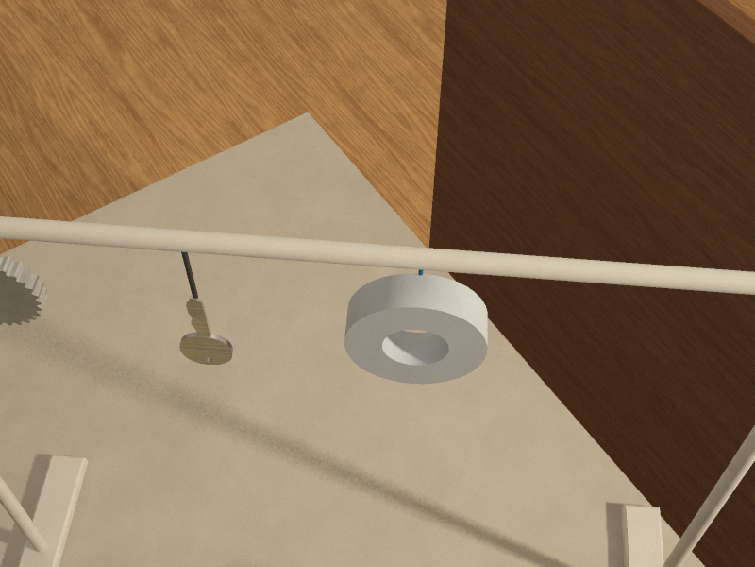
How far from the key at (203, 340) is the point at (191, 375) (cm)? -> Best guess: 40.3 centimeters.
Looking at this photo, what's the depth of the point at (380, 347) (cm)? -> 48.4 centimeters from the camera.
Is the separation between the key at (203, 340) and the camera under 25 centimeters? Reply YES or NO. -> NO
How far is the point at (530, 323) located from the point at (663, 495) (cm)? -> Estimated: 27.1 centimeters.
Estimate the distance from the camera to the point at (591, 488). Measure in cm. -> It's about 85.6 centimeters away.
